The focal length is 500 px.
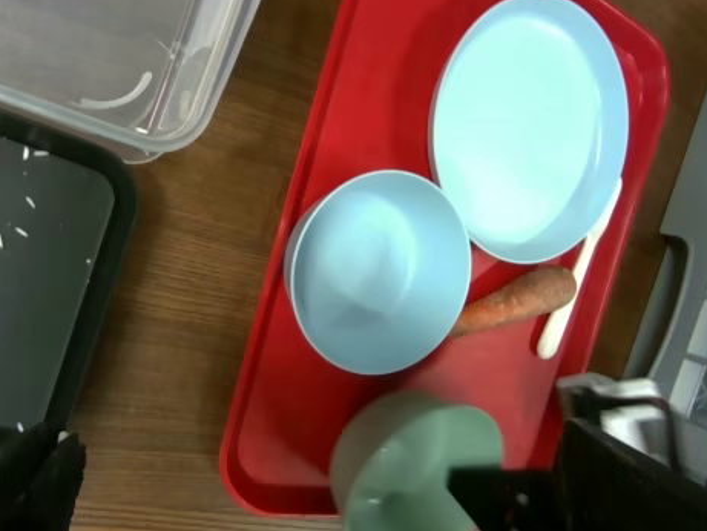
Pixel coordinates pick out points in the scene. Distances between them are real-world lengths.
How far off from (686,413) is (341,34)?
1.332ft

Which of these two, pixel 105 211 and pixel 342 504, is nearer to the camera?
pixel 105 211

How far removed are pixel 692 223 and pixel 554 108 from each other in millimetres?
184

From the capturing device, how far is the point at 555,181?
15.69 inches

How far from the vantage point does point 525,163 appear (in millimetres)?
382

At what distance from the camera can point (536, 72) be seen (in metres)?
0.37

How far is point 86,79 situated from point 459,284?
23.8cm

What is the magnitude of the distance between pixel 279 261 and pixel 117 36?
0.492 feet

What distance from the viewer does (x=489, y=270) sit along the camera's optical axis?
0.38 metres

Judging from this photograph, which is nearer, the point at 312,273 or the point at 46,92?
the point at 46,92

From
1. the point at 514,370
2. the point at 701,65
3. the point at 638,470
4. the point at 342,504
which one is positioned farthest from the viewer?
the point at 701,65

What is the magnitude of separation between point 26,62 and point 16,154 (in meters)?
0.04

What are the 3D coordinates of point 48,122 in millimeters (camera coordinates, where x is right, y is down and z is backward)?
(-150, -71, -234)

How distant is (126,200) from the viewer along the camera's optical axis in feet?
0.85

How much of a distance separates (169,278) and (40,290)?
2.61 inches

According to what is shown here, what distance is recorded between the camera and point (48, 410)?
25.8cm

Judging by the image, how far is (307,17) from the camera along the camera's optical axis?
0.29 metres

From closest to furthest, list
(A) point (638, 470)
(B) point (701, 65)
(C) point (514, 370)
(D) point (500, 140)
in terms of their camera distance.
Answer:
(A) point (638, 470), (D) point (500, 140), (C) point (514, 370), (B) point (701, 65)

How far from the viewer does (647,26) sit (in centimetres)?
42.7

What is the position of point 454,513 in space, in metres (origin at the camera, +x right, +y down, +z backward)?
(0.068, 0.166, -0.336)

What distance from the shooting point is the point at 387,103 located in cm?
32.5

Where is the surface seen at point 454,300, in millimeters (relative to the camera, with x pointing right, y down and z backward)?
(63, 22, -316)
